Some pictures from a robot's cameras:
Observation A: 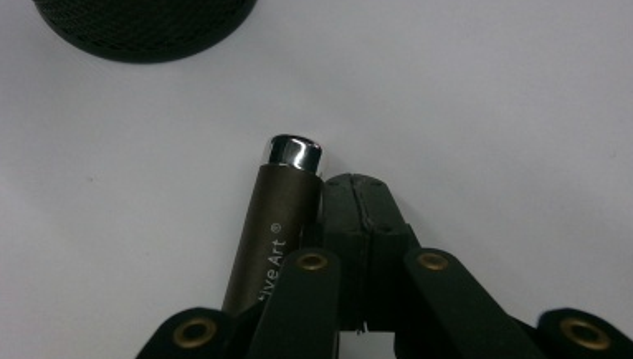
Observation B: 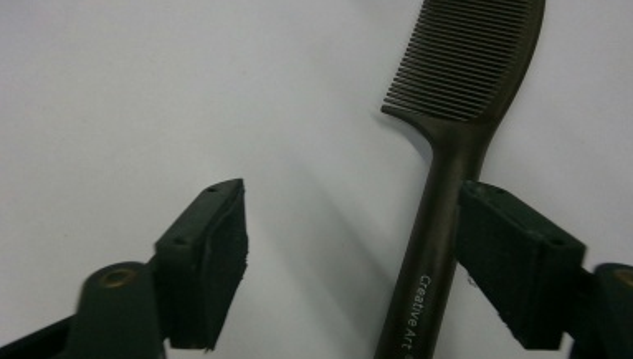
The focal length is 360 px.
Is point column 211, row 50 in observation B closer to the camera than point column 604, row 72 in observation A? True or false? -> False.
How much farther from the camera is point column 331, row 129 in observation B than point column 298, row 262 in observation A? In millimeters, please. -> 92 mm.
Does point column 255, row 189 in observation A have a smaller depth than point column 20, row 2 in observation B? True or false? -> True.
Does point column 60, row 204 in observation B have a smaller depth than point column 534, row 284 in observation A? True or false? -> False.
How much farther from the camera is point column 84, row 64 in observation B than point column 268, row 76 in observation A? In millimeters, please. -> 46 mm.
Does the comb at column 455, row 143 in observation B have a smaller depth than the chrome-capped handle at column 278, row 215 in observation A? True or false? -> False.
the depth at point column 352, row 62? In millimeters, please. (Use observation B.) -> About 163 mm.
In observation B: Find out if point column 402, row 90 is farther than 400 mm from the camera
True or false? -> False.
